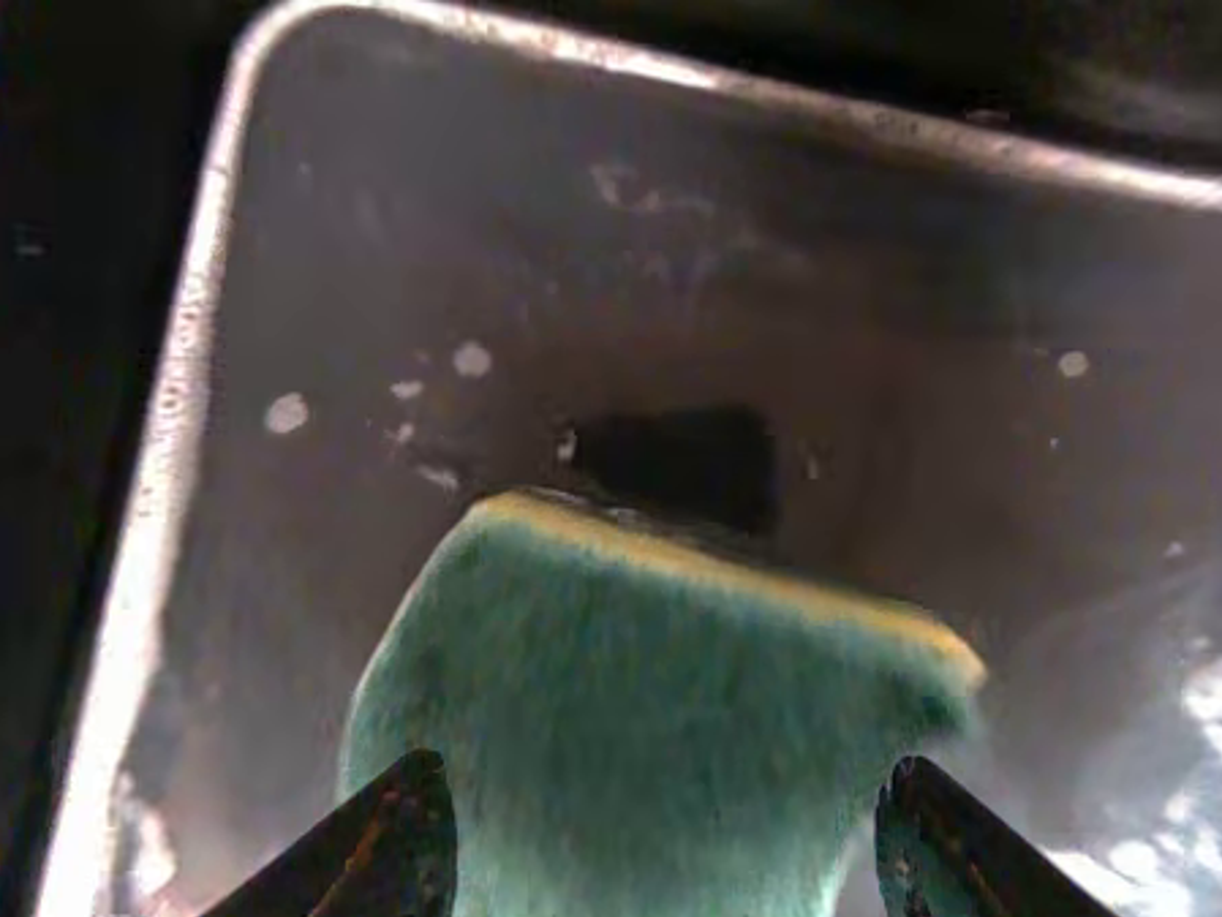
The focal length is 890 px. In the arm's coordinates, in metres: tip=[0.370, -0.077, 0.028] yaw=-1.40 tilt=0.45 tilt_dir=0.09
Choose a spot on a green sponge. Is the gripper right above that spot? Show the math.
Green sponge: at (670, 703)
Going straight down, the gripper lands at: (655, 760)
Error right in the image ≈ 0.002 m
Error up in the image ≈ 0.008 m
Image right, in the arm's axes = (cos(yaw), sin(yaw)) = (cos(-1.40), sin(-1.40)) = (0.170, -0.985)
Image up, in the arm's axes = (-sin(yaw), cos(yaw)) = (0.985, 0.170)
Move = error right × image right + error up × image up = 0.002 × (0.170, -0.985) + 0.008 × (0.985, 0.170) = (0.008, -0.001) m
Goal = tip + move = (0.370, -0.077) + (0.008, -0.001) = (0.378, -0.078) m
Distance to move = √(0.008² + (-0.001)²) = 0.008 m
Lined up (within 0.02 m)? 0.008 < 0.02, so yes
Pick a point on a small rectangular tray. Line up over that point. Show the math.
Small rectangular tray: at (1062, 349)
Going straight down, the gripper lands at: (655, 760)
Error right in the image ≈ 0.059 m
Error up in the image ≈ 0.055 m
Image right, in the arm's axes = (cos(yaw), sin(yaw)) = (cos(-1.40), sin(-1.40)) = (0.170, -0.985)
Image up, in the arm's axes = (-sin(yaw), cos(yaw)) = (0.985, 0.170)
Move = error right × image right + error up × image up = 0.059 × (0.170, -0.985) + 0.055 × (0.985, 0.170) = (0.064, -0.049) m
Goal = tip + move = (0.370, -0.077) + (0.064, -0.049) = (0.434, -0.126) m
Distance to move = √(0.064² + (-0.049)²) = 0.081 m
Lined up before moving (within 0.02 m)? 0.081 ≥ 0.02, so no
